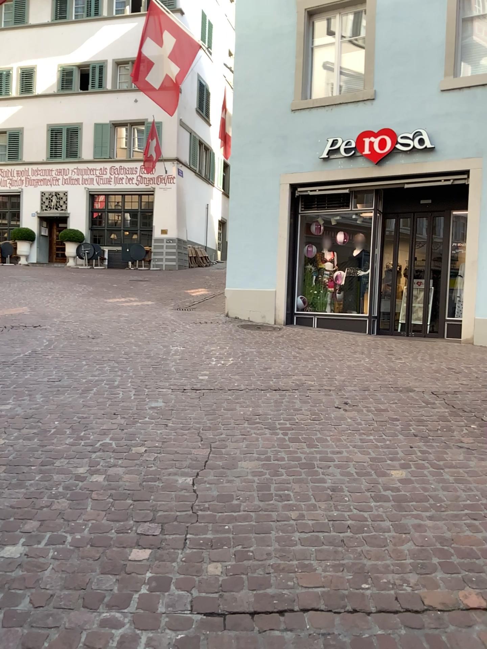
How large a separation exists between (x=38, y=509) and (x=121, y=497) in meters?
0.42

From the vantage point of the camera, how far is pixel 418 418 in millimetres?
4156

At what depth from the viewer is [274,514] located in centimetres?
275

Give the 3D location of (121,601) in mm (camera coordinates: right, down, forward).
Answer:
(-477, 1081, 2090)

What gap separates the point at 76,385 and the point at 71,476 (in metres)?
1.82

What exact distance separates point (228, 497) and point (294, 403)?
1729 mm

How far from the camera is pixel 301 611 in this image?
6.72 ft

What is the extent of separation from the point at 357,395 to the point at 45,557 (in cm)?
307

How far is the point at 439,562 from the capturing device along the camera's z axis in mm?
2346

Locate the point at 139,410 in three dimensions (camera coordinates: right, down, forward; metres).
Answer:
(-0.83, 0.70, 4.25)

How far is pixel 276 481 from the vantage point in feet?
10.2

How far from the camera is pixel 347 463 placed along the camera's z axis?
335cm

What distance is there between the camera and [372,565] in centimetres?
233

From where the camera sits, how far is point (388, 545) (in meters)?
2.48

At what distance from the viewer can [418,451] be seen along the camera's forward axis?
3.53 meters

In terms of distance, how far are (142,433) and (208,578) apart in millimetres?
1665

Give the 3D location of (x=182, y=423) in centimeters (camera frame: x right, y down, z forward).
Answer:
(-46, 75, 402)
